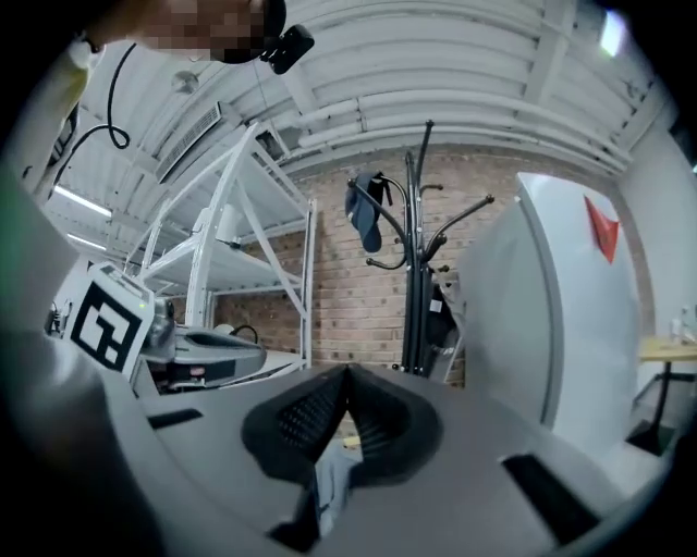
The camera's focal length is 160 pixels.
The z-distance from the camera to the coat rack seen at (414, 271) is 0.38 meters.
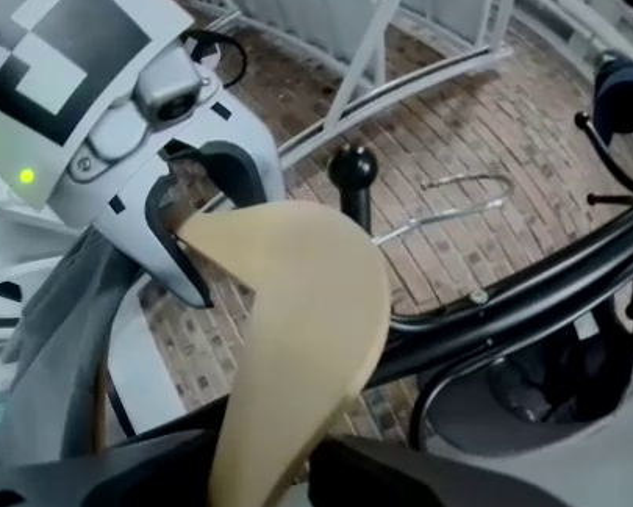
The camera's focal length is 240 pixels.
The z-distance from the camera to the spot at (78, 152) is 0.07 meters.
